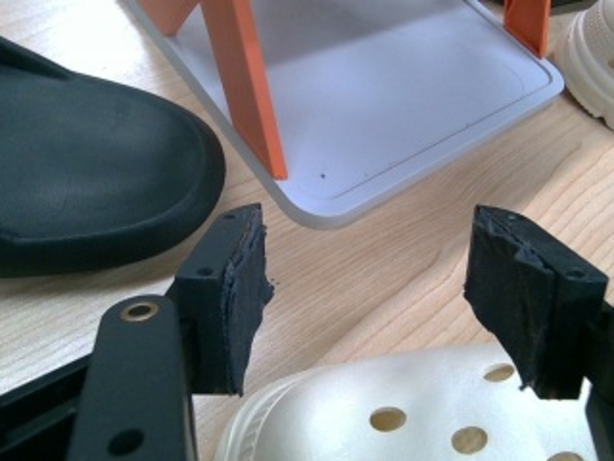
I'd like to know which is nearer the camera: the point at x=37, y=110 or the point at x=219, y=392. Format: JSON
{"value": "point at x=219, y=392"}
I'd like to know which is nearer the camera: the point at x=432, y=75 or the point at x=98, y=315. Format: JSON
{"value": "point at x=98, y=315"}
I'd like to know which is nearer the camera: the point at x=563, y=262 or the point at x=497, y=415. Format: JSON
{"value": "point at x=563, y=262"}
